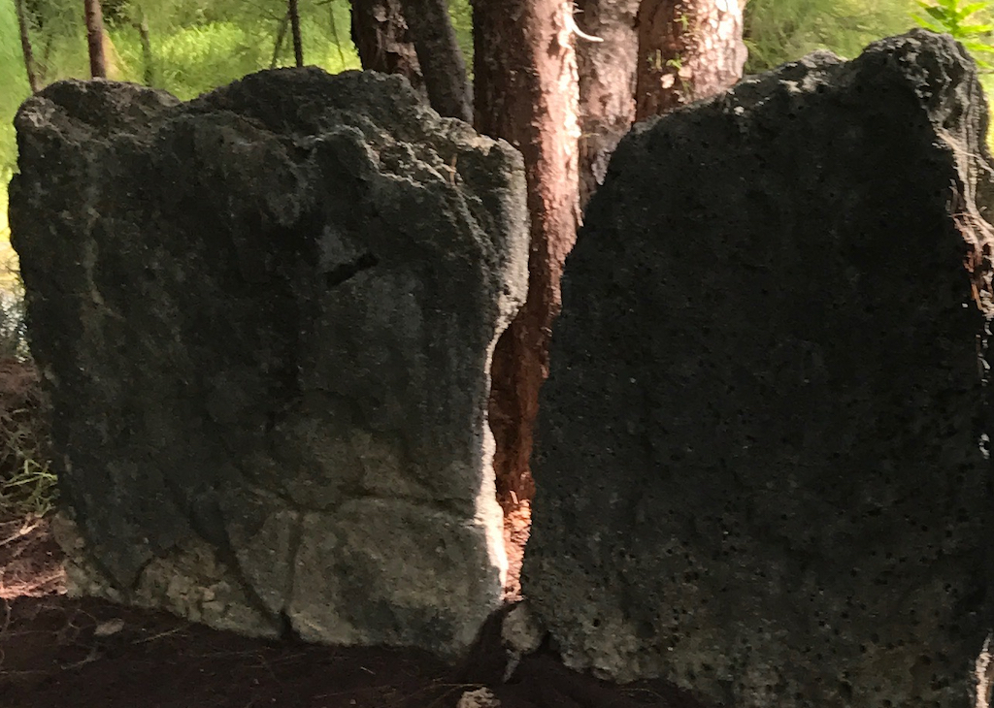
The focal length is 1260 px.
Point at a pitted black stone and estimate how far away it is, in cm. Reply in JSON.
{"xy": [274, 346], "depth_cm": 343.4}
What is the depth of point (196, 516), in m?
3.597
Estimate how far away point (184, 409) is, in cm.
355.3
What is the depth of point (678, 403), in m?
3.139
